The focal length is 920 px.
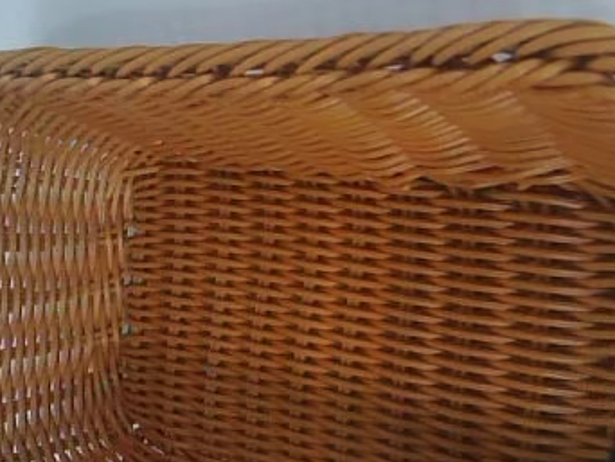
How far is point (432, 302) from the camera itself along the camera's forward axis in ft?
1.012

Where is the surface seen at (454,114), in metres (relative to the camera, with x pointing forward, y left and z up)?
(0.239, -0.038, 0.030)

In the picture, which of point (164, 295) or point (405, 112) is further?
point (164, 295)

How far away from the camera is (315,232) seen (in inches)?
13.26

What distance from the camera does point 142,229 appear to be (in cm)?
38.6

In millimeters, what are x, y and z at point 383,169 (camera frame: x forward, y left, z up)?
(305, -25, 20)

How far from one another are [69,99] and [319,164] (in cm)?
9.1

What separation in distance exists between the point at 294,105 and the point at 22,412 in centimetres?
18.8

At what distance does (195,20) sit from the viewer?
38.2cm

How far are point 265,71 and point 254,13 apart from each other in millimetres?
119

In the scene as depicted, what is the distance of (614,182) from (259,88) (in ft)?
0.351

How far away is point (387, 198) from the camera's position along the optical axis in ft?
1.049

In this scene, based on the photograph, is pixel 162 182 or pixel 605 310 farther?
pixel 162 182

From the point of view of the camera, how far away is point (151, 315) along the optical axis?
15.06 inches

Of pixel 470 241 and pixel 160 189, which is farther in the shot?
pixel 160 189

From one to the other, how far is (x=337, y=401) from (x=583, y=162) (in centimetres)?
12.4

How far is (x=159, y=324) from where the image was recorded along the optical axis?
38.0 cm

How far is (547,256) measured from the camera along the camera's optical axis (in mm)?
286

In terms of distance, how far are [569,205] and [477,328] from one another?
0.161 ft

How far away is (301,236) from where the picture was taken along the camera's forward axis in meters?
0.340

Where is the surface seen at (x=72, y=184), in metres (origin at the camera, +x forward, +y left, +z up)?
(0.377, 0.096, 0.019)
